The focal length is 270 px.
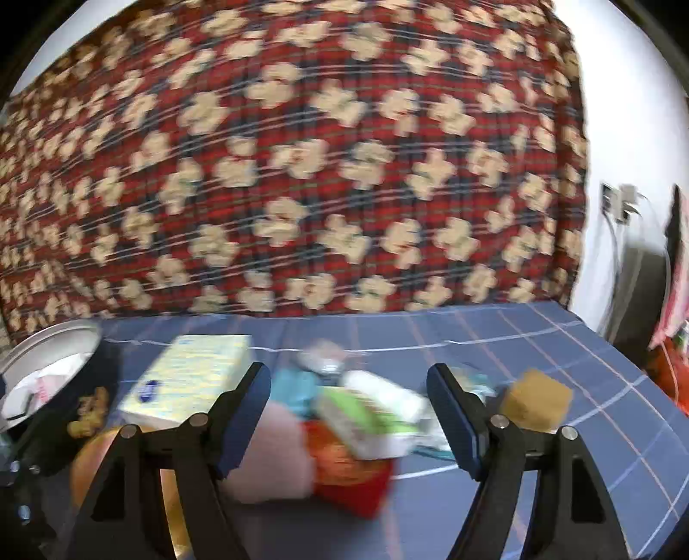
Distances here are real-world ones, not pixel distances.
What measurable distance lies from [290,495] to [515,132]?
0.555 metres

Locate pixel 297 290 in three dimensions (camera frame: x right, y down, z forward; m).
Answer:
(-0.080, -0.011, 0.419)

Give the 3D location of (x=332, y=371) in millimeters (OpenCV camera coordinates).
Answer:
(-17, 80, 279)

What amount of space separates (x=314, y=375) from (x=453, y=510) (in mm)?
195

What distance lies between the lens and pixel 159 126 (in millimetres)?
263

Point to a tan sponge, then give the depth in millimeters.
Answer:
(535, 399), 174 millimeters

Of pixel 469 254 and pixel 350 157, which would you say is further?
pixel 469 254

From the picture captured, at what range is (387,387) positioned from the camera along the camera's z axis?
0.226 metres

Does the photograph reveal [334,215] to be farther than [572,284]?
No

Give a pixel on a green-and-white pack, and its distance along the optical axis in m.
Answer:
(361, 418), 0.164 m

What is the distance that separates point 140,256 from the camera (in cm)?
34.4

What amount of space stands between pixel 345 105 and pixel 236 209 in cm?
21.8

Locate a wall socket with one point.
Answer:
(615,203)

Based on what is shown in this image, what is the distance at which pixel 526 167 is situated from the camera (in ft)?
1.190

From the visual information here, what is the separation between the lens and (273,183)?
338 mm

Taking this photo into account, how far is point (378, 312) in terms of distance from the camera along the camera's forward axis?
438 millimetres

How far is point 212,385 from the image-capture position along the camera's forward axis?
187mm

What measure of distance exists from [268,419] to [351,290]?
0.297m

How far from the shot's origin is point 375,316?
0.427m

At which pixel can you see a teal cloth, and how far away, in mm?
(297, 388), 247 mm
